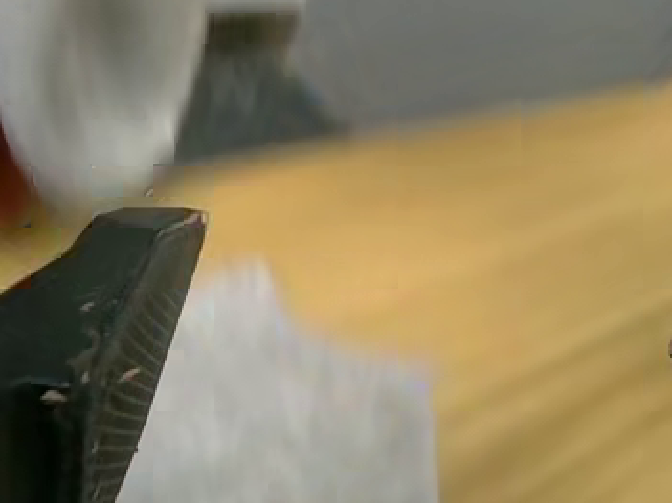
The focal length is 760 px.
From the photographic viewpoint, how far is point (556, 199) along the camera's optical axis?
28.9 cm

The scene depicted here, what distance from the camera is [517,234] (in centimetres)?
27.4

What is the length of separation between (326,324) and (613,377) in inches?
3.67

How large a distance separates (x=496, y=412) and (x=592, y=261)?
78mm

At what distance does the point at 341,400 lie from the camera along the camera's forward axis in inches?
8.67

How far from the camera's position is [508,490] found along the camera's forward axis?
0.21 metres

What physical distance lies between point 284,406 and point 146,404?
0.14 m

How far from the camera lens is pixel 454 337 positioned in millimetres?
240

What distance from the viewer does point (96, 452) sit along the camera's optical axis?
0.227 ft

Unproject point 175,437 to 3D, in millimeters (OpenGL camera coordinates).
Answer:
(-43, -50, -207)

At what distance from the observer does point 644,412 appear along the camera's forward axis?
22.9 centimetres

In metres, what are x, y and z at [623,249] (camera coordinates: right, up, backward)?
(0.106, 0.001, -0.275)

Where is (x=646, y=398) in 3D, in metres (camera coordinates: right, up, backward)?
(0.097, -0.047, -0.232)

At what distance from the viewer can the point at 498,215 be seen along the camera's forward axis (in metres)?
0.28

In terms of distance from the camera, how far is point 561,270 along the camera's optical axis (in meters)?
0.26

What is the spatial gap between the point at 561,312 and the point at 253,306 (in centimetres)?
10.2

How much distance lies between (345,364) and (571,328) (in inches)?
3.08

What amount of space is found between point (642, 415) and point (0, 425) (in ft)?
0.68
